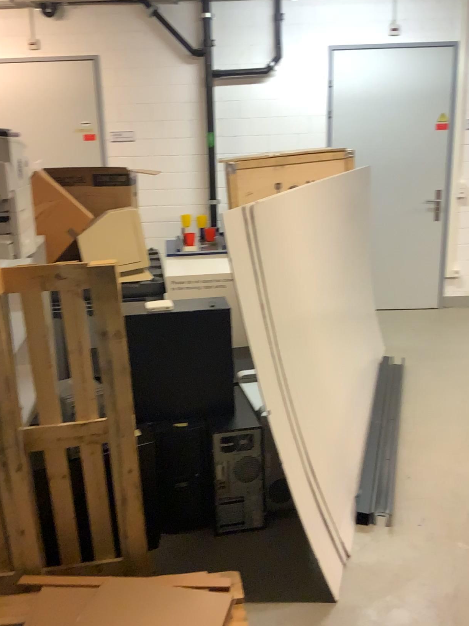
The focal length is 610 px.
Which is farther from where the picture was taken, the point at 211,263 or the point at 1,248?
the point at 211,263

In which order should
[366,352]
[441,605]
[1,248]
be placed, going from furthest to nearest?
[366,352], [1,248], [441,605]

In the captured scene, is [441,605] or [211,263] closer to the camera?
[441,605]

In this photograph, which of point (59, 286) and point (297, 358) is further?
point (297, 358)

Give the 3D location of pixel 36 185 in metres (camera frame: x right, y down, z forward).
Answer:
(-1.07, -0.69, 3.28)

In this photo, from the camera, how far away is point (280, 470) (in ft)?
8.48

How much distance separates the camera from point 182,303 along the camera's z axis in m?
2.51

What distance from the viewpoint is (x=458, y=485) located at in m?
2.81

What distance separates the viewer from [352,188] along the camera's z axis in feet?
13.1

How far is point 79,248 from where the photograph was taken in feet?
11.2

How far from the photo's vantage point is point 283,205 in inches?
98.3

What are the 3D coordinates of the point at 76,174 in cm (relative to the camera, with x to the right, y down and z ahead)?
(-100, -88, 385)

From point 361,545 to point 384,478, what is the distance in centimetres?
50

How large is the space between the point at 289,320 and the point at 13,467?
1.14 m

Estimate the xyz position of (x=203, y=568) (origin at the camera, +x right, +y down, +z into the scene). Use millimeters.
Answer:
(-118, 956, 2304)

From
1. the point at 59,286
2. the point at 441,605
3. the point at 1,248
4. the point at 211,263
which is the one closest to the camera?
the point at 59,286

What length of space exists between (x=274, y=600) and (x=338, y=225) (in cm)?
212

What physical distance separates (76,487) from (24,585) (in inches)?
13.6

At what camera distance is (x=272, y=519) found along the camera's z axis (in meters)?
2.62

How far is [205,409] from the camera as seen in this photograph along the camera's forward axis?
99.2 inches

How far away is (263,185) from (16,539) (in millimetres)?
2374

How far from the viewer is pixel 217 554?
2392 millimetres

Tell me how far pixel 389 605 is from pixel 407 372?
224 cm
